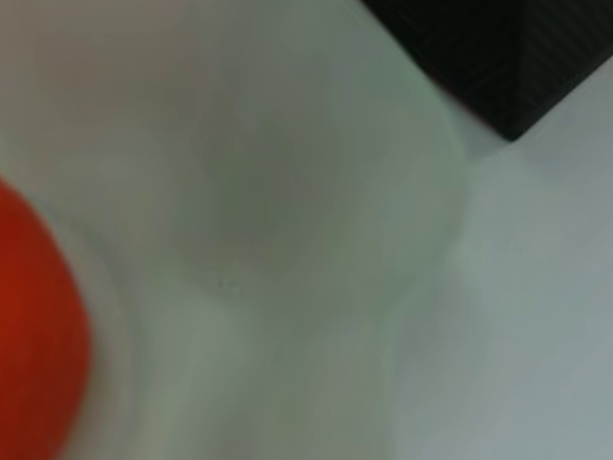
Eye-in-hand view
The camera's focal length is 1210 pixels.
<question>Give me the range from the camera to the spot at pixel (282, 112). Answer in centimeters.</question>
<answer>25.4 cm</answer>
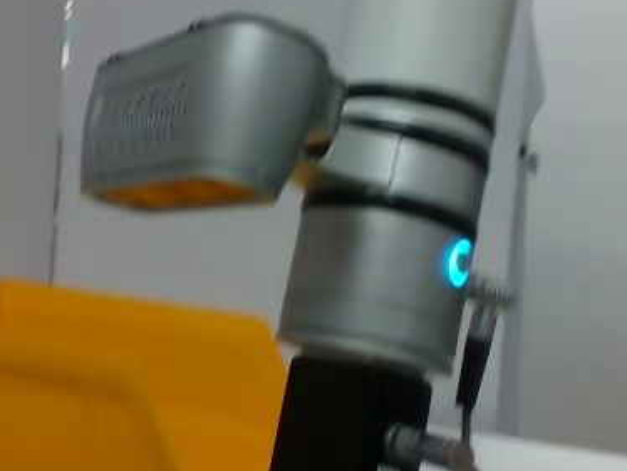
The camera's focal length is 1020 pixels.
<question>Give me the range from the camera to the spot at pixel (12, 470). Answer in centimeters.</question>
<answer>47.2 cm</answer>
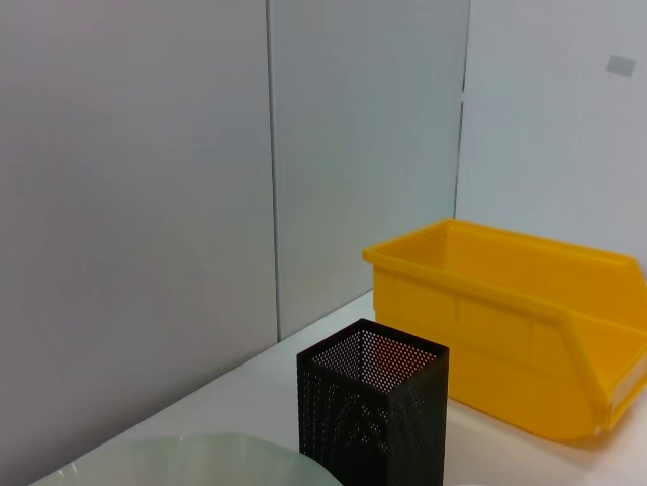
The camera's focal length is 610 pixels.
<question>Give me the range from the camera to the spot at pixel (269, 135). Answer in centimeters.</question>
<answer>58.3 cm</answer>
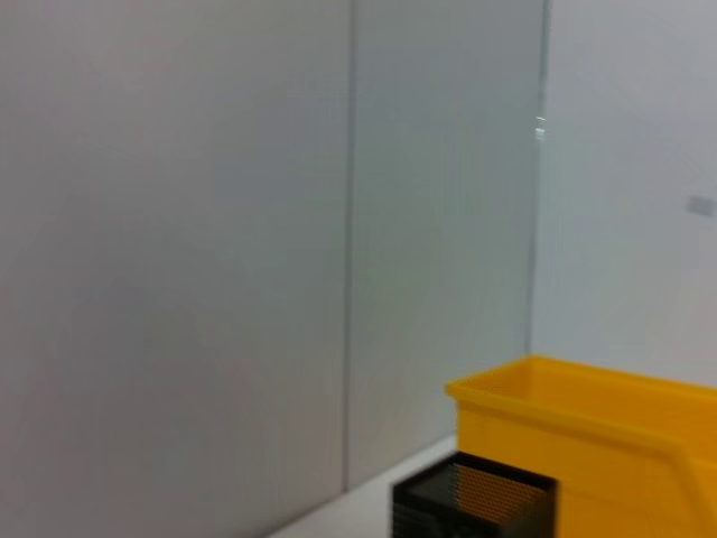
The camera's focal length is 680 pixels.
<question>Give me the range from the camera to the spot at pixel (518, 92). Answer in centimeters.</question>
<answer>85.7 cm</answer>
